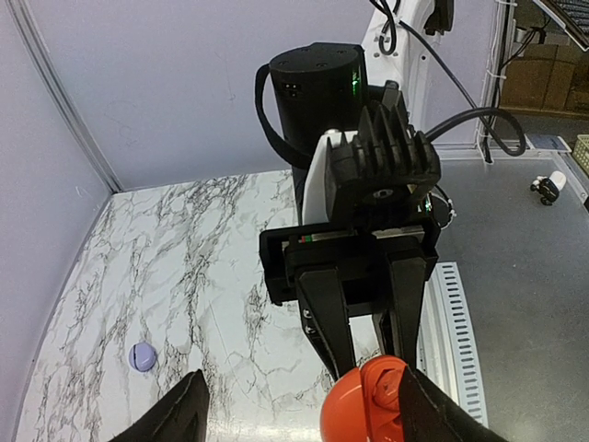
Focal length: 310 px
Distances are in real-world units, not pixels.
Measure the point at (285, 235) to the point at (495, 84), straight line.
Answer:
25 inches
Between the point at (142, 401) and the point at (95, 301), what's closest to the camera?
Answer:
the point at (142, 401)
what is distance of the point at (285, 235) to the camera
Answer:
6 inches
